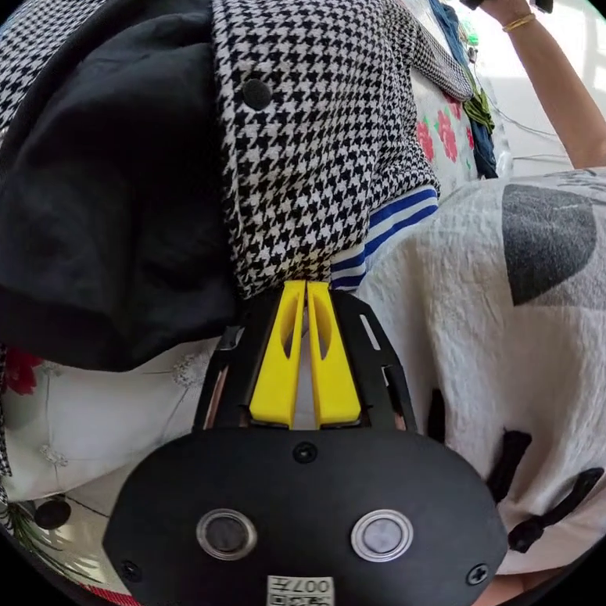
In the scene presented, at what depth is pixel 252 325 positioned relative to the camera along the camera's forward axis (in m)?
0.092

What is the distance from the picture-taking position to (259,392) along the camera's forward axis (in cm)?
6.9

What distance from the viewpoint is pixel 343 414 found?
6.4cm

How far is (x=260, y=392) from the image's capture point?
70 mm

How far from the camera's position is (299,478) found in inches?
1.75

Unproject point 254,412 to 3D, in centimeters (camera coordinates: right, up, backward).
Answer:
(-1.5, -3.5, -6.5)

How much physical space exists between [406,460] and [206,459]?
0.051 meters

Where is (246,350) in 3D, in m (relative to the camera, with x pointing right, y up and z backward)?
(-0.021, -0.018, -0.082)

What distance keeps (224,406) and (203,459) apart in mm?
20

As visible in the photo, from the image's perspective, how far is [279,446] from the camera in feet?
0.166

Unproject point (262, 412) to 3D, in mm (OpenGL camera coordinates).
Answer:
(-13, -34, -65)

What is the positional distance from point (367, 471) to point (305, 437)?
0.73 inches

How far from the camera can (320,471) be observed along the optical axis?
0.149ft

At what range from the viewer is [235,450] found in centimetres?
4.9

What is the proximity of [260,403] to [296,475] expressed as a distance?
1.04 inches

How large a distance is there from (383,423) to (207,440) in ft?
0.168

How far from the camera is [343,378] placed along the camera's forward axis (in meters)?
0.074
